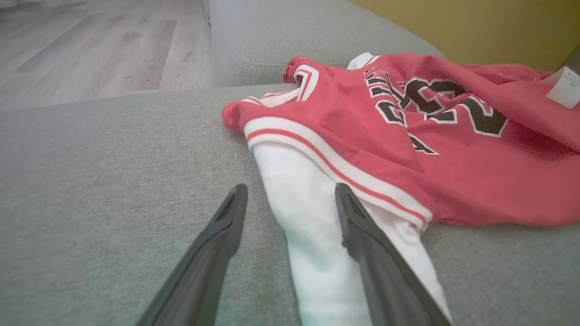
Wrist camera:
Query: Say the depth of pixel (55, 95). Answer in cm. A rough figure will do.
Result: approximately 86cm
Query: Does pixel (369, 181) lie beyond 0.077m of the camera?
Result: yes
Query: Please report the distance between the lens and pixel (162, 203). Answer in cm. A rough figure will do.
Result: approximately 13cm
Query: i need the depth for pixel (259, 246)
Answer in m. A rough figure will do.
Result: approximately 0.12m
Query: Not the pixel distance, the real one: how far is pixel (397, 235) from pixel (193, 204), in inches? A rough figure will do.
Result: approximately 4in
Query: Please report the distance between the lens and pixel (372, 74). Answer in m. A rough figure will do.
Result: approximately 0.20m
